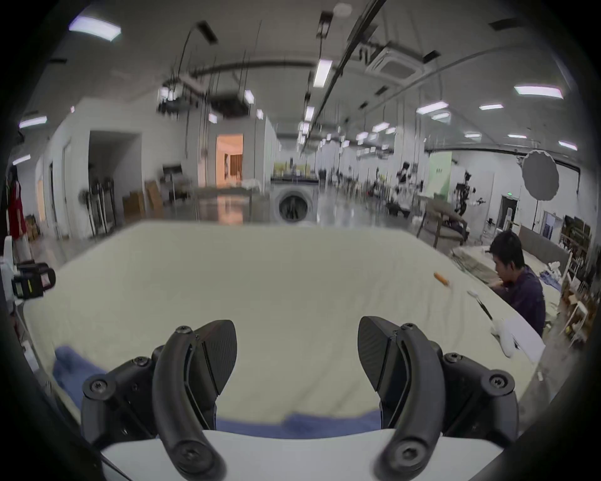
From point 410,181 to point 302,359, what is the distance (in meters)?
5.271

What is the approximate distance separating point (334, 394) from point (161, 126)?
7.117 m

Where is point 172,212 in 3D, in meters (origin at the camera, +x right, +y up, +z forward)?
(-3.279, 0.723, 3.780)

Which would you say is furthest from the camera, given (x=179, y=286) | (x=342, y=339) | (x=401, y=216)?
(x=401, y=216)

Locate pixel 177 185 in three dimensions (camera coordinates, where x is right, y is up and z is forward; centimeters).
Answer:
(-418.3, 187.3, 493.8)

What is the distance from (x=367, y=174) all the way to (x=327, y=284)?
868.6 cm

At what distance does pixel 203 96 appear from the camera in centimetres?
414.5

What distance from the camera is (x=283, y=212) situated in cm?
220.4

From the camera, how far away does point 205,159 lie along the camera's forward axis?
5.866 meters

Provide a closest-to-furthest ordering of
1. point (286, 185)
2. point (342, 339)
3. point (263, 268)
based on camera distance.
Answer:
point (342, 339) → point (263, 268) → point (286, 185)

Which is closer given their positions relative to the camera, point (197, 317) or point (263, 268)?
point (197, 317)

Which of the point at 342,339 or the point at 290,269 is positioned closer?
the point at 342,339

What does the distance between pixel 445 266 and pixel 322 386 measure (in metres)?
0.783

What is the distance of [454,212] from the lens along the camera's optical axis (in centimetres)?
187.1

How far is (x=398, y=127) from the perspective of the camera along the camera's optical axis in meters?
5.527

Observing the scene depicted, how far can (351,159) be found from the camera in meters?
7.581

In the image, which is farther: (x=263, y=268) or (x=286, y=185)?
(x=286, y=185)

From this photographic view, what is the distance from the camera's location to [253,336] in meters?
0.338

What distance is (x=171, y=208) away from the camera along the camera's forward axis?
4.292 m

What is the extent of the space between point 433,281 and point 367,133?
29.620 feet

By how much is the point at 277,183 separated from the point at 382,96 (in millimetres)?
8479

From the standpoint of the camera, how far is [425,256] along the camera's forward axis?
29.54 inches

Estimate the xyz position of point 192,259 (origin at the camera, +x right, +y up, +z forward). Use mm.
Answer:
(-421, -73, 611)
